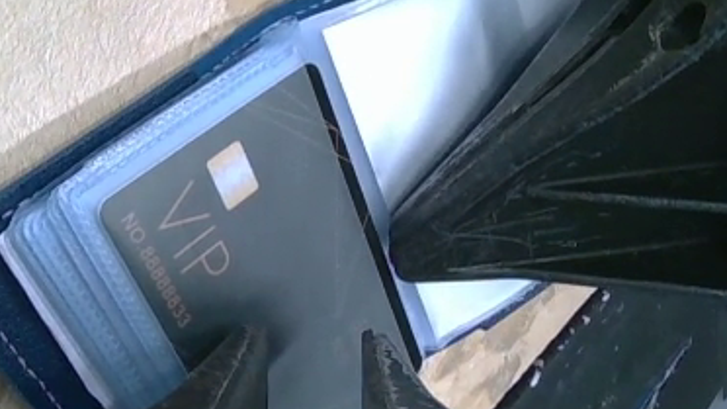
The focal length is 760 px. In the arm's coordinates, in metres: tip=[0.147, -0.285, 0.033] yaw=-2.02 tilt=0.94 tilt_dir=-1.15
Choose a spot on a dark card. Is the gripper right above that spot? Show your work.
Dark card: pixel (247, 229)
Going straight down, the gripper lands at: (269, 331)
Gap right in the image ≈ -0.007 m
Gap up in the image ≈ 0.022 m
Image right, in the arm's axes = (cos(yaw), sin(yaw)) = (cos(-2.02), sin(-2.02)) = (-0.434, -0.901)
Image up, in the arm's axes = (-sin(yaw), cos(yaw)) = (0.901, -0.434)
Move = gap right * image right + gap up * image up = -0.007 * (-0.434, -0.901) + 0.022 * (0.901, -0.434) = (0.023, -0.003) m
New position = tip + move = (0.147, -0.285) + (0.023, -0.003) = (0.170, -0.288) m
Length of the move = sqrt(0.023^2 + (-0.003)^2) = 0.023 m
Lined up (within 0.02 m)? 0.023 >= 0.02, so no
